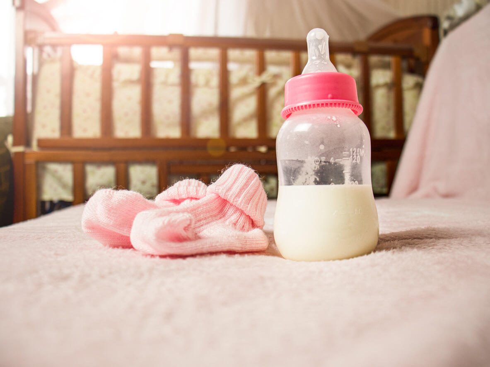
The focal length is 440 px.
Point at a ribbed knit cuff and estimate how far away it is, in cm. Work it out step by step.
Location: (242, 192)
Edge pixels: (224, 172), (264, 224)
Span in the image = sqrt((264 - 224)^2 + (224 - 172)^2) = 66 px
Actual span ≈ 4.9 cm
Distance from the camera = focal length * actual span / span in the image = 440 * 4.9 / 66 = 32.7 cm
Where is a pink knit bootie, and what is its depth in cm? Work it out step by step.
Location: (208, 219)
Edge pixels: (131, 243), (266, 200)
Span in the image = sqrt((266 - 131)^2 + (243 - 200)^2) = 142 px
Actual span ≈ 10.0 cm
Distance from the camera = focal length * actual span / span in the image = 440 * 10.0 / 142 = 31.0 cm
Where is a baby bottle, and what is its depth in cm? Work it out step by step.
Location: (323, 165)
Edge pixels: (319, 28), (327, 259)
Span in the image = sqrt((327 - 319)^2 + (259 - 28)^2) = 231 px
Actual span ≈ 15.3 cm
Distance from the camera = focal length * actual span / span in the image = 440 * 15.3 / 231 = 29.1 cm
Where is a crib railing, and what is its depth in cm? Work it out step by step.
Location: (184, 144)
Edge pixels: (16, 132), (425, 67)
Span in the image = sqrt((425 - 16)^2 + (132 - 67)^2) = 414 px
Actual span ≈ 88.1 cm
Distance from the camera = focal length * actual span / span in the image = 440 * 88.1 / 414 = 93.6 cm
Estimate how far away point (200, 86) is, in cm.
96.8
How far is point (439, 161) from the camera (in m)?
0.882
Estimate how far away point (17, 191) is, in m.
0.898
